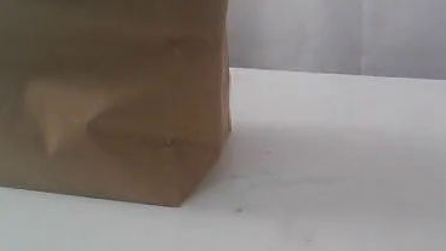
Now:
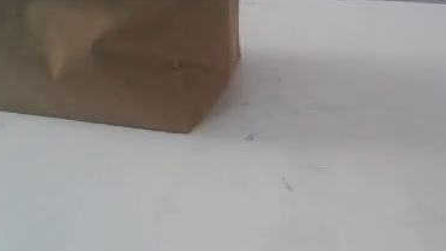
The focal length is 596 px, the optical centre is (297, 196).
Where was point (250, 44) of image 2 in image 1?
[240, 118]
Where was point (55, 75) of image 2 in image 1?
[50, 152]
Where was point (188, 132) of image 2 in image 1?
[179, 206]
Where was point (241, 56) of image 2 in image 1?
[232, 130]
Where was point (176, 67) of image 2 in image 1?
[168, 144]
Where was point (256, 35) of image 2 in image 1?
[246, 109]
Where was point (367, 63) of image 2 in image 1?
[353, 136]
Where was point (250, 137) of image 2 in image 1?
[239, 210]
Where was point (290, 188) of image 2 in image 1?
out of view
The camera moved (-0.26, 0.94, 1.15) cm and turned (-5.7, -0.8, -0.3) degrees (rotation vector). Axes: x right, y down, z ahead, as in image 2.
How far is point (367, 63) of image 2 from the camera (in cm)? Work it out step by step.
In image 1: (353, 136)
Lens distortion: small
Corrected for the turn = (353, 136) rotated by (5.7, 0.8, 0.3) degrees = (363, 75)
Shift in y = 75 - 63 = 12 px
Pixels from centre = 75 - 196 = -121 px
Depth = (focal length × move down - pixels from centre × move ahead) / shift = (596 × 0.94 - (-121) × 1.15) / 12 = (560.24 - (-139.15)) / 12 = 699.39 / 12 = 58.3 cm
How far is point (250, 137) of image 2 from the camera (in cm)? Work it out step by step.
In image 1: (239, 210)
Lens distortion: small
Corrected for the turn = (239, 210) rotated by (5.7, 0.8, 0.3) degrees = (247, 150)
Shift in y = 150 - 137 = 13 px
Pixels from centre = 150 - 196 = -46 px
Depth = (focal length × move down - pixels from centre × move ahead) / shift = (596 × 0.94 - (-46) × 1.15) / 13 = (560.24 - (-52.9)) / 13 = 613.14 / 13 = 47.2 cm
